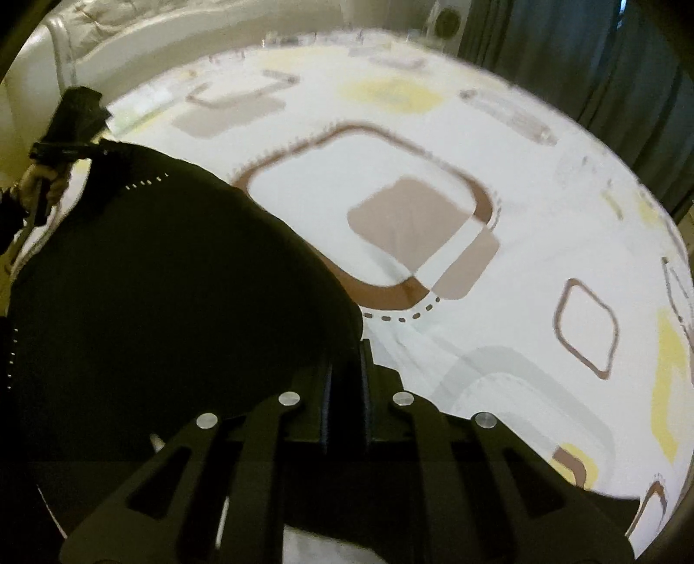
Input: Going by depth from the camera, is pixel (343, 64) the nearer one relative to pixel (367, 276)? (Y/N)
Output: N
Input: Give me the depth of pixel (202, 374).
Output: 151 mm
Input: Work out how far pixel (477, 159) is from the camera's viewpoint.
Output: 315 mm
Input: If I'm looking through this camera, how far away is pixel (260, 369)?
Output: 158 mm
